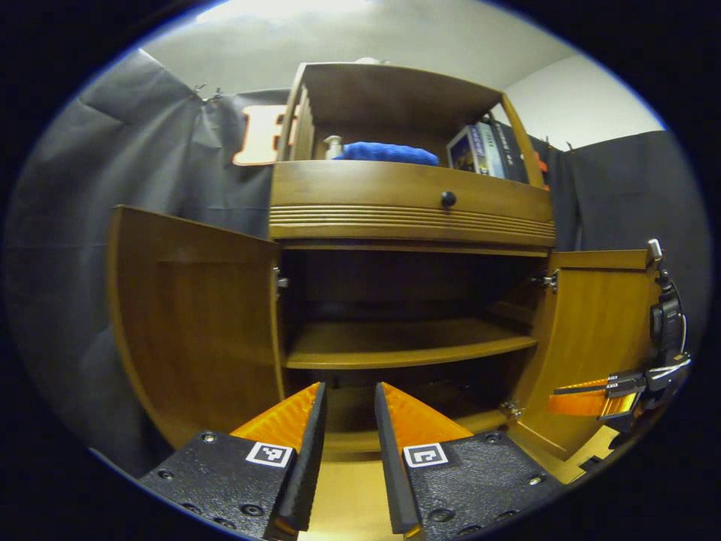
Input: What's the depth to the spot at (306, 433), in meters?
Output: About 0.076 meters
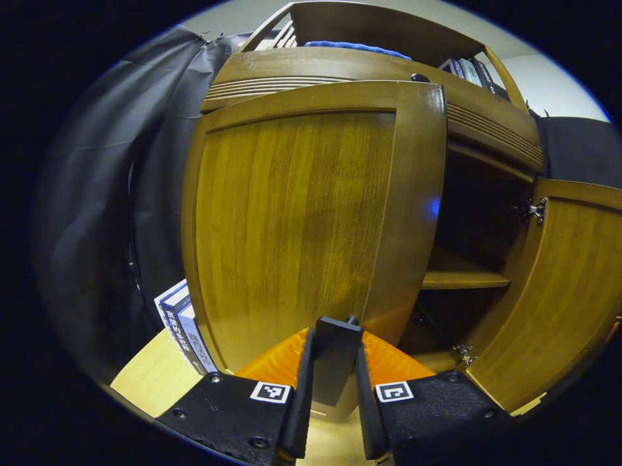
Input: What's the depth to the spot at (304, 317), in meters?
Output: About 0.164 meters
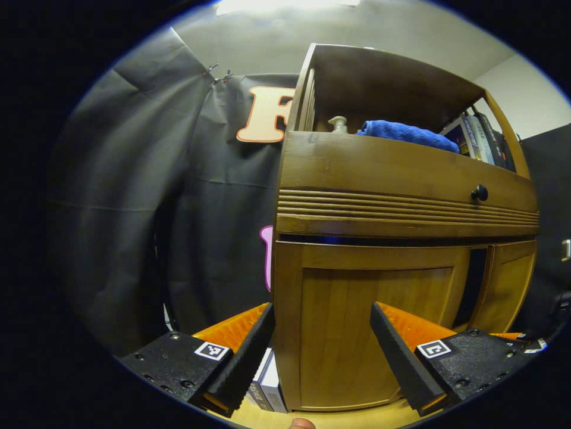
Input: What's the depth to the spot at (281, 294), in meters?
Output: About 0.207 meters
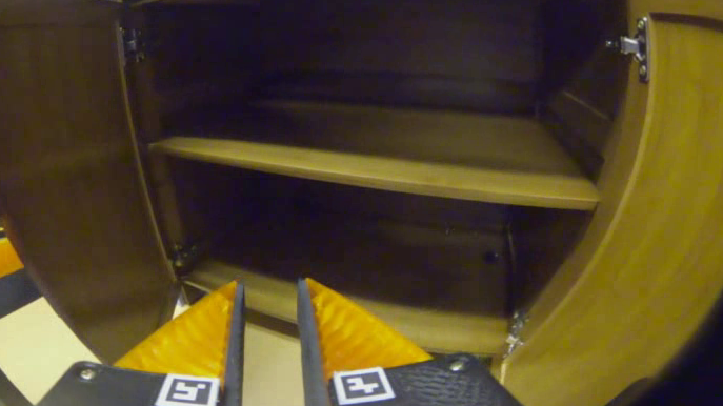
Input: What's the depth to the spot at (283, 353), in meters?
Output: About 0.464 meters
